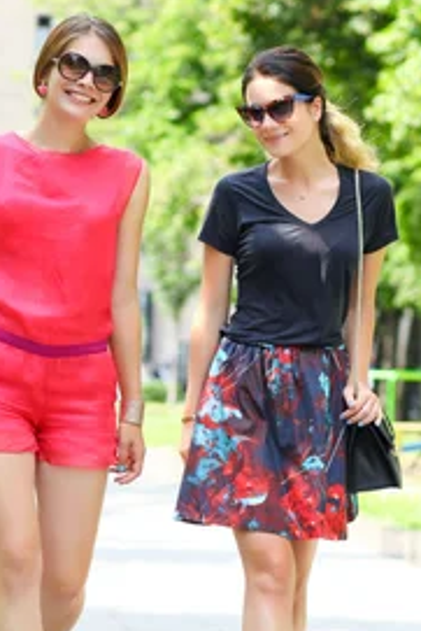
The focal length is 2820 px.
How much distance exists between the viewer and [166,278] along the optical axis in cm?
7078

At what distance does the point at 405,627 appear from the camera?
1301 cm

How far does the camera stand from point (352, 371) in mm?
7654

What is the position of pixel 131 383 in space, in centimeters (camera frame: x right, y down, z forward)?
(-21, 18, 737)

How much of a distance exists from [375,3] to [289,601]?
851 inches

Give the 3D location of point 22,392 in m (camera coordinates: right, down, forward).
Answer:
(-0.48, 0.19, 7.14)

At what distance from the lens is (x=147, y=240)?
68534 mm

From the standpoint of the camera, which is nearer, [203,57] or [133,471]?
[133,471]

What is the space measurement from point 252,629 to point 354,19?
25.5 meters

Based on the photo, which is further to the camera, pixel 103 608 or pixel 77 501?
pixel 103 608

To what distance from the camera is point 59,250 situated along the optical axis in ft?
23.6

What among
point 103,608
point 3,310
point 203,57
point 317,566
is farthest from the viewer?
point 203,57

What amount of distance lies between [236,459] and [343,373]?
0.38 meters

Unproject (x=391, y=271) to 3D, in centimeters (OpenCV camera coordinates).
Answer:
(287, -70, 4476)

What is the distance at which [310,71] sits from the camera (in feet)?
25.1

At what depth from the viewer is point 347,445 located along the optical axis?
25.2 feet

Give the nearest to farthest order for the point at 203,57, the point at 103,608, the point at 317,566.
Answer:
1. the point at 103,608
2. the point at 317,566
3. the point at 203,57

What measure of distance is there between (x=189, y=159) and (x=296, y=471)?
33.6 metres

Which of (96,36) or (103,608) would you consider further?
(103,608)

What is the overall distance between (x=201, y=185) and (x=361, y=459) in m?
35.0

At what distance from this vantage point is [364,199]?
767 cm

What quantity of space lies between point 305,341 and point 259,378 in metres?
0.16

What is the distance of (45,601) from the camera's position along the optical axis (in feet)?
24.6
